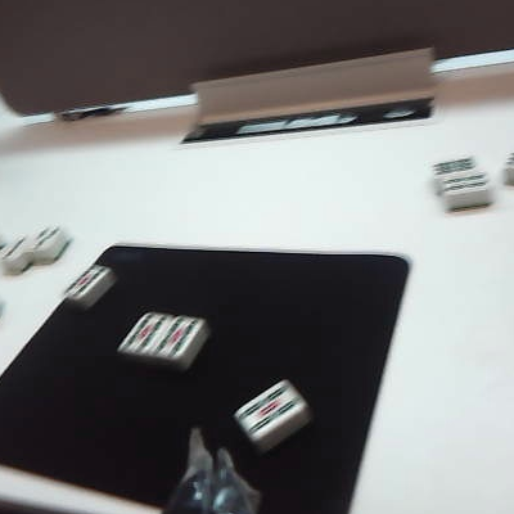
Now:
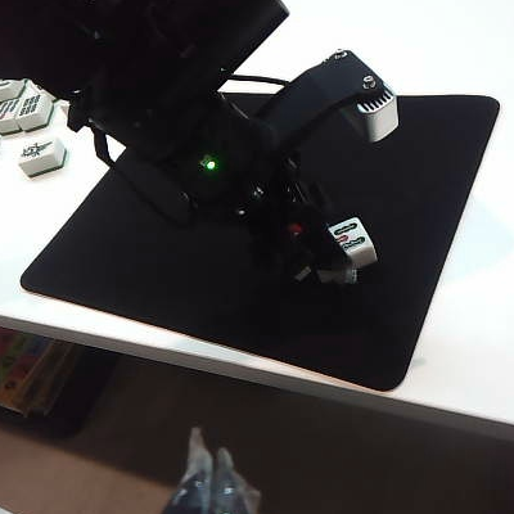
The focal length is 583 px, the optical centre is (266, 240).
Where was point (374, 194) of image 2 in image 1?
[305, 347]
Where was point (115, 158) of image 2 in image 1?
[52, 310]
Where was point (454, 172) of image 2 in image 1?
[375, 326]
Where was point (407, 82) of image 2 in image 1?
[330, 240]
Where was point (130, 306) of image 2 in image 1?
[65, 470]
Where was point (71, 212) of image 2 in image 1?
[5, 369]
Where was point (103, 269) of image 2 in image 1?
[37, 430]
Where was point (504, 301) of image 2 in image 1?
[427, 452]
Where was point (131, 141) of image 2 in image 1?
moved
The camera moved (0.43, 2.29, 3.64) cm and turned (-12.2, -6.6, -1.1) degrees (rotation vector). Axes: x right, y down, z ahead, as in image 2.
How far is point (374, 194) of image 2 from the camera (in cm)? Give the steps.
Same point in image 1: (305, 347)
Lens distortion: small
Corrected for the turn = (305, 347) rotated by (12.2, 6.6, 1.1) degrees = (371, 224)
Disparity in y = 224 − 194 = 30 px
Pixels from centre = 224 − 240 = -16 px
Depth = (focal length × move down − pixels from centre × move ahead) ÷ disparity = (583 × 2.29 − (-16) × 3.64) ÷ 30 = (1335.07 − (-58.24)) ÷ 30 = 1393.31 ÷ 30 = 46.4 cm
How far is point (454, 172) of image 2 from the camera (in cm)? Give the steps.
Same point in image 1: (375, 326)
Lens distortion: small
Corrected for the turn = (375, 326) rotated by (12.2, 6.6, 1.1) degrees = (445, 204)
Disparity in y = 204 − 172 = 32 px
Pixels from centre = 204 − 240 = -36 px
Depth = (focal length × move down − pixels from centre × move ahead) ÷ disparity = (583 × 2.29 − (-36) × 3.64) ÷ 32 = (1335.07 − (-131.04)) ÷ 32 = 1466.11 ÷ 32 = 45.8 cm
